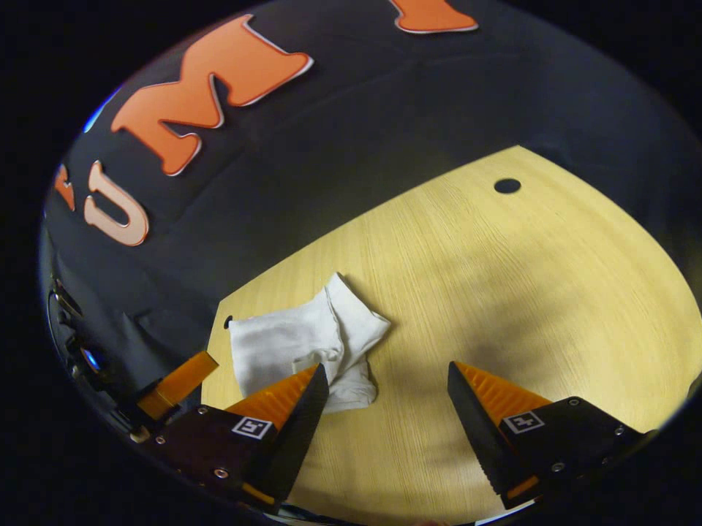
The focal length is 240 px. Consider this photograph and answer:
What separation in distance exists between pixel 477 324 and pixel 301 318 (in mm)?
304

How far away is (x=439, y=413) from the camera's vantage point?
0.728ft

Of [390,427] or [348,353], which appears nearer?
[390,427]

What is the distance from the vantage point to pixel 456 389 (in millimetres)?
113

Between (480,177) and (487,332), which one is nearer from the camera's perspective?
(487,332)

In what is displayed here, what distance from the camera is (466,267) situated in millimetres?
346

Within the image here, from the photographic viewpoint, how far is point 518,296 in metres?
0.262

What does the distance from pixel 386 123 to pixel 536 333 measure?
1.696 feet

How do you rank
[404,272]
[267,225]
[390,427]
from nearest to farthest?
[390,427], [404,272], [267,225]

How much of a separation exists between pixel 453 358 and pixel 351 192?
0.468m

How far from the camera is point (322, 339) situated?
37.0 cm

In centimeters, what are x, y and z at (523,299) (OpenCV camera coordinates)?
(23.5, 5.6, 25.5)

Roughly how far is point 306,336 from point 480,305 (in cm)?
28.9

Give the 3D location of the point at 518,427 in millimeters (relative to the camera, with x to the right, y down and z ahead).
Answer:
(65, 76, 53)

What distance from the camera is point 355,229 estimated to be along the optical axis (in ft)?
1.967

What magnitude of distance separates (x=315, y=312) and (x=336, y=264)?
0.169 meters

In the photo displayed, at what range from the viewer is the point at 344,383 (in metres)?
0.299

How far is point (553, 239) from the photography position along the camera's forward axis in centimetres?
27.0

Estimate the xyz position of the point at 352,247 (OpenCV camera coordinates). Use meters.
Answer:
(0.002, -0.043, 0.558)

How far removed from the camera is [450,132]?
0.444 meters

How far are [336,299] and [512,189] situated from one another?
0.438 m

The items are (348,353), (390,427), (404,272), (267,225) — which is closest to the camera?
(390,427)
